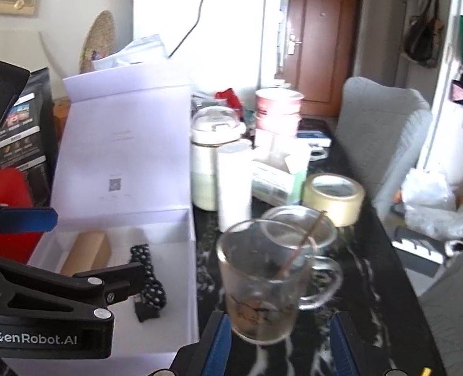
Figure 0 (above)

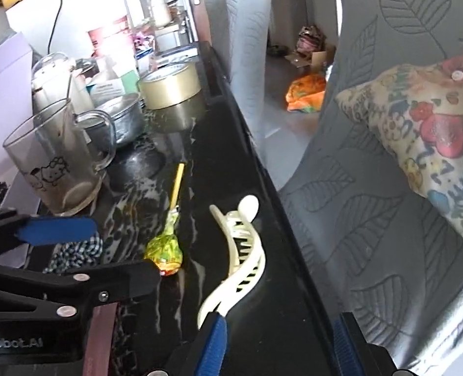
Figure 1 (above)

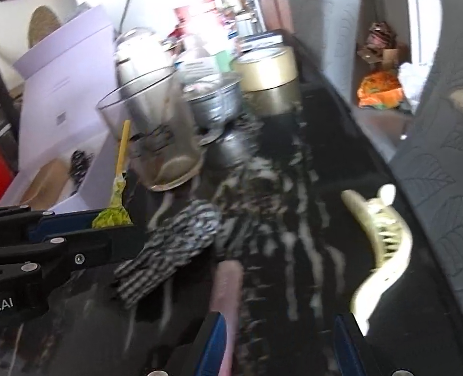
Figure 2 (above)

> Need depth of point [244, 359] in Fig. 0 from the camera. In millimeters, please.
~268 mm
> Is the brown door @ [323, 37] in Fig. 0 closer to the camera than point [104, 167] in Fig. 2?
No
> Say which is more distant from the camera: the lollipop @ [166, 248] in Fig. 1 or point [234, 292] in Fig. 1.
The lollipop @ [166, 248] in Fig. 1
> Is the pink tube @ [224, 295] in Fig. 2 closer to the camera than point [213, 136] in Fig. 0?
Yes
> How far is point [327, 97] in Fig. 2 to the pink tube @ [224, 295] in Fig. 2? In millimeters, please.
~311 mm
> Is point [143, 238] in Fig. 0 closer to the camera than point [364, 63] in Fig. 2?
Yes
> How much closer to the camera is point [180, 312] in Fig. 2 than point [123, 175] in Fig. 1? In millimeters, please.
149 mm
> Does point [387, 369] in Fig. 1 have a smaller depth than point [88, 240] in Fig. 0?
Yes
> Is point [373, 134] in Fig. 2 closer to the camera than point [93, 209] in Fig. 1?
No
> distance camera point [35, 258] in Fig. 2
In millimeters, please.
~100 mm
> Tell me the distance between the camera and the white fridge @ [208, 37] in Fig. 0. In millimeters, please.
~936 mm
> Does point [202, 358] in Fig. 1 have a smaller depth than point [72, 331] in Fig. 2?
Yes
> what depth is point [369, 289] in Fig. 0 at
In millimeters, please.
~342 mm
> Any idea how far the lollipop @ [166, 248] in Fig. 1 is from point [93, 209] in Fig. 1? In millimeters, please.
~152 mm
